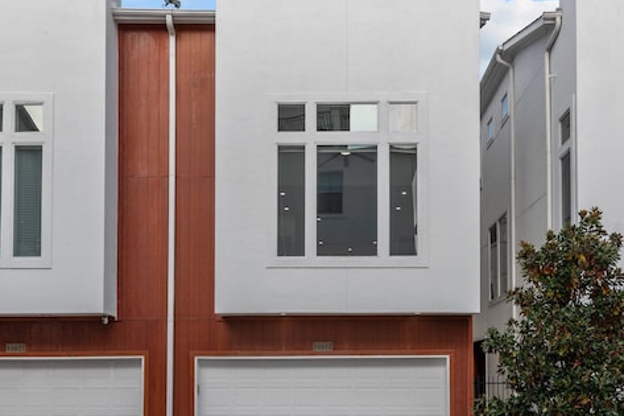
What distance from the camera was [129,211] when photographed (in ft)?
50.8

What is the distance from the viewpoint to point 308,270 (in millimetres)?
14559

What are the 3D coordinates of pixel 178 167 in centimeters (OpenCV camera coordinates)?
(-203, -62, 1551)

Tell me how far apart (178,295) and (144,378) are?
133 centimetres

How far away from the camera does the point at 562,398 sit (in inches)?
381

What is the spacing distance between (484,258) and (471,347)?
6907 mm

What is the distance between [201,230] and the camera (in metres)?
15.4

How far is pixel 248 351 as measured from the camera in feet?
49.6

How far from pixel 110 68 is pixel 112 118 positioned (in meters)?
0.76

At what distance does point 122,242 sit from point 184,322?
1542 mm

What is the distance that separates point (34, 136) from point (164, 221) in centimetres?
225

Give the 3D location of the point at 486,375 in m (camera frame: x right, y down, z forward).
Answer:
(3.60, 3.46, 20.90)

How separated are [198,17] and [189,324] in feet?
15.3

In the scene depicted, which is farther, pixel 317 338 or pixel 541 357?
pixel 317 338

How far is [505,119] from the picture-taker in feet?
62.9

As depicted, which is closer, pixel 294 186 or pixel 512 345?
pixel 512 345

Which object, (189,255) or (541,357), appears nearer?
(541,357)

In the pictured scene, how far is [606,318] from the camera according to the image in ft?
33.4

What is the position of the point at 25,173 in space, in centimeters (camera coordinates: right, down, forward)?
(-419, -50, 1497)

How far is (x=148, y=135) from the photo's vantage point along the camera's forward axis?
51.0ft

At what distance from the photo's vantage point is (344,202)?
14703 millimetres
